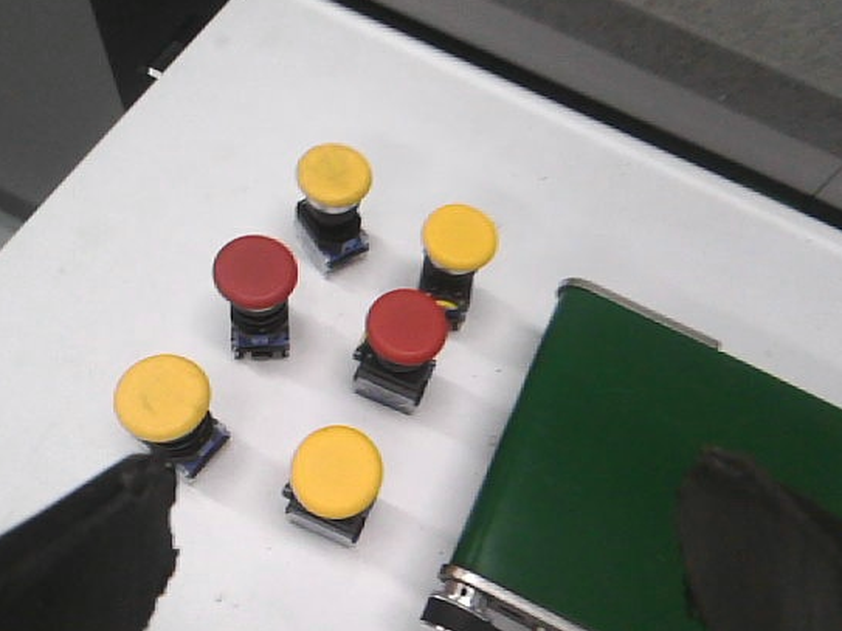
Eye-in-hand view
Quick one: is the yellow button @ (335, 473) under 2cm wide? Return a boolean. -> False
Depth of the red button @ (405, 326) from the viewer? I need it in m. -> About 0.349m
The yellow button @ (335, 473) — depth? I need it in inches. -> About 12.3in
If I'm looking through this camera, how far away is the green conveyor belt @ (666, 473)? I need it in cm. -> About 34.2cm
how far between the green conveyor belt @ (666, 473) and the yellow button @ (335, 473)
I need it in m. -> About 0.147m
